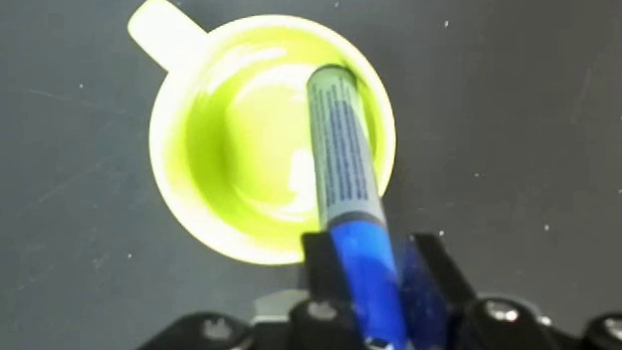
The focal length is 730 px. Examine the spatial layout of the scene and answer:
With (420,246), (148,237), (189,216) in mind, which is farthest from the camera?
(148,237)

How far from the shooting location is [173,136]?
0.884ft

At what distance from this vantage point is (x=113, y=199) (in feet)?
1.18

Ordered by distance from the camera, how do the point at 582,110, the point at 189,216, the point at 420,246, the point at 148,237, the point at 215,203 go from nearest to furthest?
the point at 420,246 → the point at 189,216 → the point at 215,203 → the point at 582,110 → the point at 148,237

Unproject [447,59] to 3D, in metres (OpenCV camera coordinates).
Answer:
(0.061, -0.052, 0.339)

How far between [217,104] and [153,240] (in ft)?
0.27

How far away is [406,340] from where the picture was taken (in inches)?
6.50

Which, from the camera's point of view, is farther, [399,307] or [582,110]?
[582,110]

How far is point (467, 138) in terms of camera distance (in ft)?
1.12

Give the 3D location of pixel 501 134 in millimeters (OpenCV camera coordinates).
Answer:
(85, -18, 339)

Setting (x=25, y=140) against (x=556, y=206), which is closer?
(x=556, y=206)

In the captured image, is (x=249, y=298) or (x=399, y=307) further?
(x=249, y=298)

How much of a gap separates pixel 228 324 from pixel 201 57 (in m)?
0.16

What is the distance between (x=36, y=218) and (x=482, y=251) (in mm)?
221

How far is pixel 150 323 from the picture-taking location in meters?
0.36

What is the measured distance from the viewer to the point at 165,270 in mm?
359

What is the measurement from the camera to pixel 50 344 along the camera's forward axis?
0.37 metres

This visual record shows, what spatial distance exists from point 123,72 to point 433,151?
15.4cm

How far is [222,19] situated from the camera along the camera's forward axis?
34.9 cm

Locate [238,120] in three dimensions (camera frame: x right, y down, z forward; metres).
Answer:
(-0.035, -0.026, 0.347)

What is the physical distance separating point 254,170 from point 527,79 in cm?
13.0

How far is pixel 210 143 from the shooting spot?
0.32m

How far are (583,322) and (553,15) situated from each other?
0.452 ft
